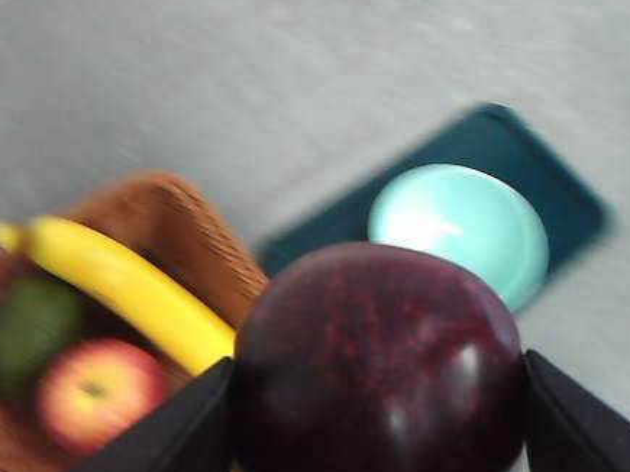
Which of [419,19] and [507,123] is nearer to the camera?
[507,123]

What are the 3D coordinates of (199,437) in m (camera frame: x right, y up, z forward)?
(-0.017, -0.030, 0.101)

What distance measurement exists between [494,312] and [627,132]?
0.557m

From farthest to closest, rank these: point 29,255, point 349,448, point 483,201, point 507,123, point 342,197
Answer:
point 507,123 → point 342,197 → point 483,201 → point 29,255 → point 349,448

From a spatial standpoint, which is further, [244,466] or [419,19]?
[419,19]

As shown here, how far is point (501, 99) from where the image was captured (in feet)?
1.977

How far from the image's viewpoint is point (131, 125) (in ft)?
1.887

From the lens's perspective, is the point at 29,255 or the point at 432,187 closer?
the point at 29,255

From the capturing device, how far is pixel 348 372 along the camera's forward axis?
4.05 inches

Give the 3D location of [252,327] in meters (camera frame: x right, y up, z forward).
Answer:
(-0.011, -0.016, 0.119)

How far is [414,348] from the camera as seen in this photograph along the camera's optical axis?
4.03 inches

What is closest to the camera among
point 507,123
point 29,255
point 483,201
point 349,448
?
point 349,448

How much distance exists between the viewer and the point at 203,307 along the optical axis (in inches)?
18.50

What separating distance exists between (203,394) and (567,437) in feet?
0.183

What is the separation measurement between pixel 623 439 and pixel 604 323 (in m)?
0.469

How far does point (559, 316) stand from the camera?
51.4 cm

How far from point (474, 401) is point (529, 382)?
0.014 m

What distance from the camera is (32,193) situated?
1.787 feet

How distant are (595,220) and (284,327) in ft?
1.636

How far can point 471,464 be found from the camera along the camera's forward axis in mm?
100

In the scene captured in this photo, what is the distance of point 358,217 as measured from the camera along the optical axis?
54.1 cm

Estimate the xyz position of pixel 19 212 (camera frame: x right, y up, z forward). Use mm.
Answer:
(-227, 19, 536)

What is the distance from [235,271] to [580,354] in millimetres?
273
